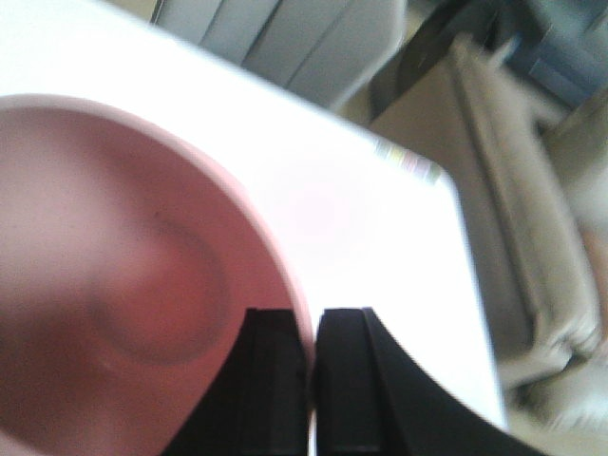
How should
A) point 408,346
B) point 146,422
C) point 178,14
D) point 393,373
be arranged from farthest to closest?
point 178,14, point 408,346, point 146,422, point 393,373

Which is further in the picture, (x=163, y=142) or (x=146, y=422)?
(x=146, y=422)

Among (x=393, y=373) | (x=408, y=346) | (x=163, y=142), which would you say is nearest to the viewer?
(x=393, y=373)

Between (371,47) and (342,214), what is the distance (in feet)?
1.715

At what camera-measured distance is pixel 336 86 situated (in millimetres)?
1099

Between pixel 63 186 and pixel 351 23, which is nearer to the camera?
pixel 63 186

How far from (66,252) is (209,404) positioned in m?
0.108

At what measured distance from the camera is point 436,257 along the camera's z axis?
71.1 cm

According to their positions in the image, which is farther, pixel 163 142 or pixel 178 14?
pixel 178 14

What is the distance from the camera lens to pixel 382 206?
696 mm

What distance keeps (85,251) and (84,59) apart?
42.6 centimetres

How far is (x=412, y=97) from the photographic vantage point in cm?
162.6

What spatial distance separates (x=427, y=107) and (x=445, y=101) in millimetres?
77

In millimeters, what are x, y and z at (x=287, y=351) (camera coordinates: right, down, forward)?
(-3, 26, 92)

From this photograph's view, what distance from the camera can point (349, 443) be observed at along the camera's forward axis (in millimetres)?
74

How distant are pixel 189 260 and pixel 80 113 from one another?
62 mm

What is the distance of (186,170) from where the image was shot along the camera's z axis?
148 mm

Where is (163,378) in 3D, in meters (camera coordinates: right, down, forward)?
(-0.050, 0.058, 0.170)

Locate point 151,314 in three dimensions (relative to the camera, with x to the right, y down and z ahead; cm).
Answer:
(-5.5, 3.6, 17.2)

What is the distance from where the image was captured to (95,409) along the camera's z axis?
16.1 centimetres

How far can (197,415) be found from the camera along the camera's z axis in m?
0.076

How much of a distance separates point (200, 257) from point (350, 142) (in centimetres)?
58.9

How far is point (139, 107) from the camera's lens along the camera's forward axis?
0.525 meters
